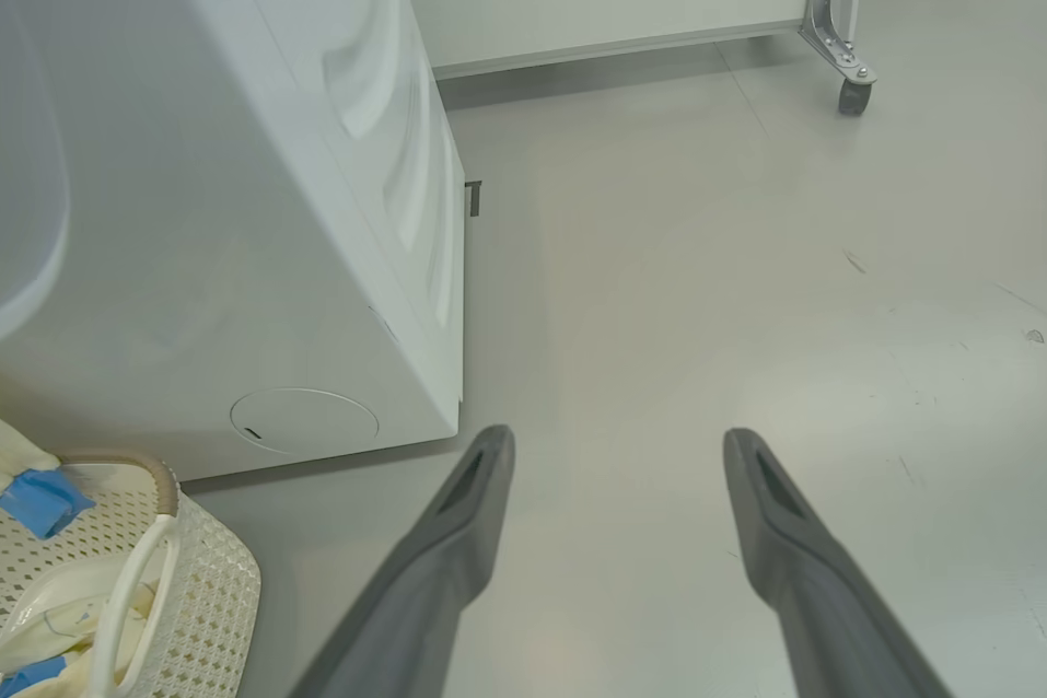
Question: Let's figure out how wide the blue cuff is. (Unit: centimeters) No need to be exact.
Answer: 4

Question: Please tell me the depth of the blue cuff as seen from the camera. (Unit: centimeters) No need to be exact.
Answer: 33

